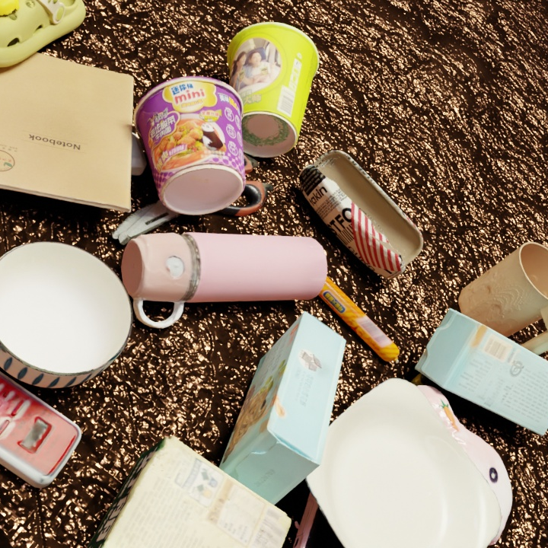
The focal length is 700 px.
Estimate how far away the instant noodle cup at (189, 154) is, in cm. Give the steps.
Opposite edges: (189, 76), (189, 215)
Actual size ≈ 13.6 cm
Size in the image = 215 - 76 = 139 px
Distance from the camera = focal length × actual size / size in the image = 700 × 13.6 / 139 = 68.5 cm
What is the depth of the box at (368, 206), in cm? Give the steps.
Opposite edges: (306, 165), (403, 271)
Actual size ≈ 16.6 cm
Size in the image = √((403 - 306)² + (271 - 165)²) = 144 px
Distance from the camera = focal length × actual size / size in the image = 700 × 16.6 / 144 = 80.7 cm
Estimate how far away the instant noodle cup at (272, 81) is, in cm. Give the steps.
Opposite edges: (271, 21), (271, 157)
Actual size ≈ 15.7 cm
Size in the image = 157 - 21 = 136 px
Distance from the camera = focal length × actual size / size in the image = 700 × 15.7 / 136 = 80.8 cm
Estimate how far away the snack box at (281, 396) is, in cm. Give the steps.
Opposite edges: (321, 321), (257, 494)
Actual size ≈ 15.5 cm
Size in the image = √((321 - 257)² + (494 - 321)²) = 184 px
Distance from the camera = focal length × actual size / size in the image = 700 × 15.5 / 184 = 59.0 cm
